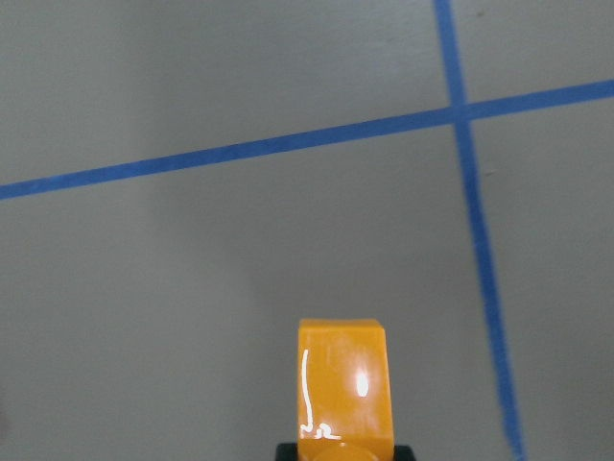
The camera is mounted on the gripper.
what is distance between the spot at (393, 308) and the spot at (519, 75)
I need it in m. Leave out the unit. 0.162
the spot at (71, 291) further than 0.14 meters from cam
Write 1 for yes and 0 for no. 1
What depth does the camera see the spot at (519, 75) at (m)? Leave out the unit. 0.269
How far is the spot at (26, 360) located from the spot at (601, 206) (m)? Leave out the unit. 0.397
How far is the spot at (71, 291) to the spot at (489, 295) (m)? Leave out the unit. 0.281
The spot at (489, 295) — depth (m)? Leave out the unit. 0.273
